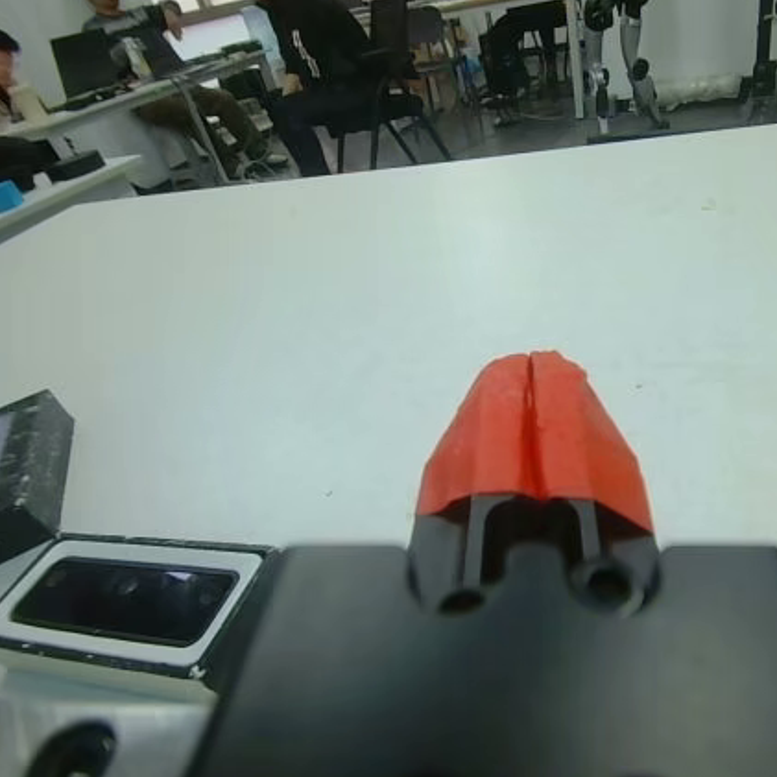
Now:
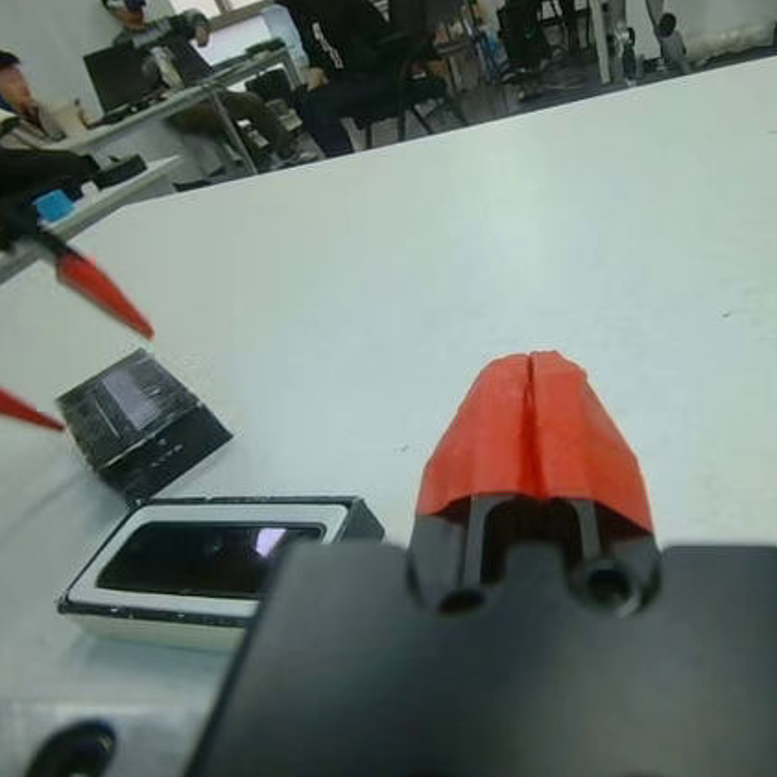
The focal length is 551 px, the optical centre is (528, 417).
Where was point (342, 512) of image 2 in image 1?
[256, 561]
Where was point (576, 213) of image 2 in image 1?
[521, 267]
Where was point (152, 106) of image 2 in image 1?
[118, 95]
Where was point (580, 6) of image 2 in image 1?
[560, 40]
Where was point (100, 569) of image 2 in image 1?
[15, 602]
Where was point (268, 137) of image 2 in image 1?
[237, 135]
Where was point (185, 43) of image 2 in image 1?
[158, 35]
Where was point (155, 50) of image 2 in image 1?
[127, 40]
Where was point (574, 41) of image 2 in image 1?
[552, 73]
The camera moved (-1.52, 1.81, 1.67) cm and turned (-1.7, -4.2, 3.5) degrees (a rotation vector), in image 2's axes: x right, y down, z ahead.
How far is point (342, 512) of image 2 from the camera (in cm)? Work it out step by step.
Match in image 1: (256, 561)
Lens distortion: small
Without the rotation = (256, 561) rotated by (1.7, 4.2, -3.5) degrees = (315, 554)
Parallax in y = 554 - 512 = 42 px
Pixels from centre = 554 - 417 = 137 px
Depth = (focal length * move down - pixels from centre * move ahead) / parallax = (551 * 1.81 - 137 * 1.67) / 42 = (997.31 - 228.79) / 42 = 768.52 / 42 = 18.3 cm
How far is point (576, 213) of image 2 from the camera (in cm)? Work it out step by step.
Match in image 1: (521, 267)
Lens distortion: small
Without the rotation = (521, 267) rotated by (1.7, 4.2, -3.5) degrees = (552, 249)
Parallax in y = 249 - 213 = 36 px
Pixels from centre = 249 - 417 = -168 px
Depth = (focal length * move down - pixels from centre * move ahead) / parallax = (551 * 1.81 - (-168) * 1.67) / 36 = (997.31 - (-280.56)) / 36 = 1277.87 / 36 = 35.5 cm
